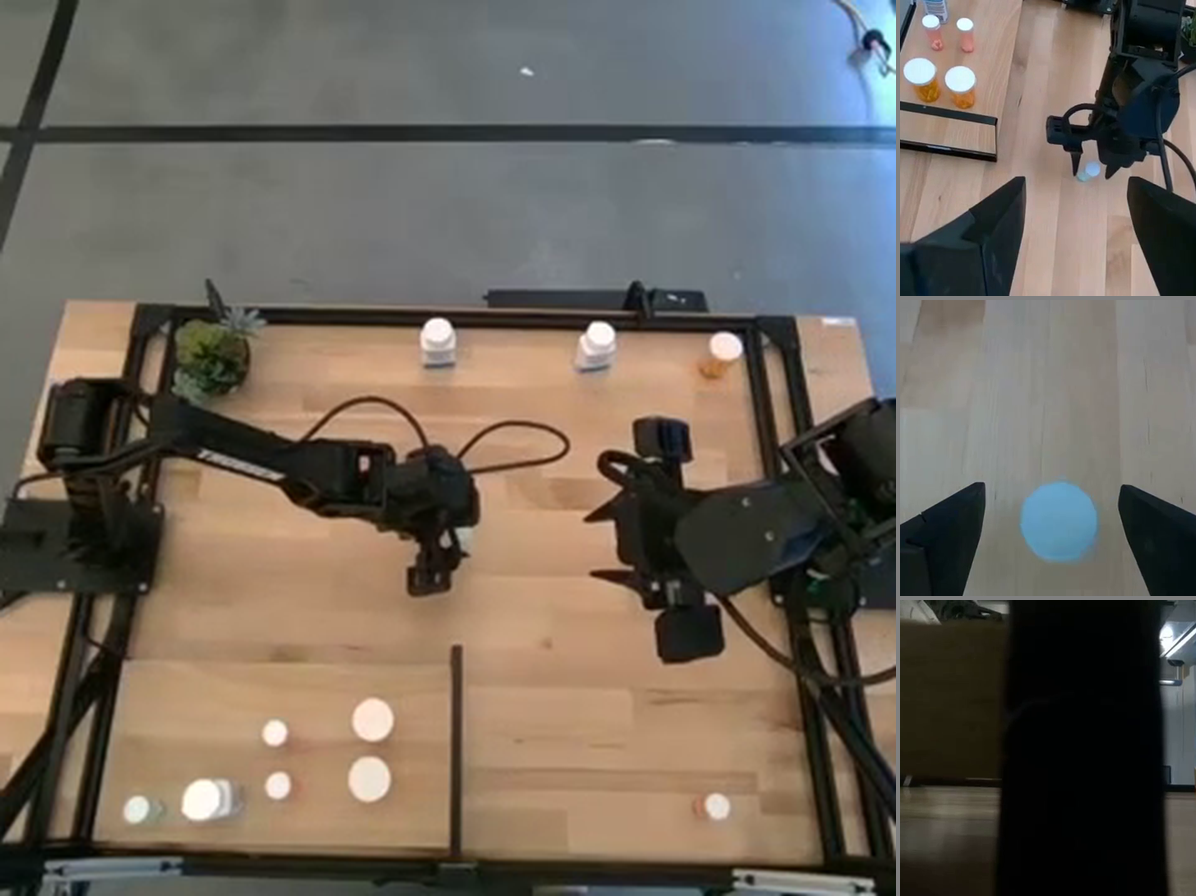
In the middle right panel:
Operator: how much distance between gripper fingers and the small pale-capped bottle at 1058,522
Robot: 2.2 cm
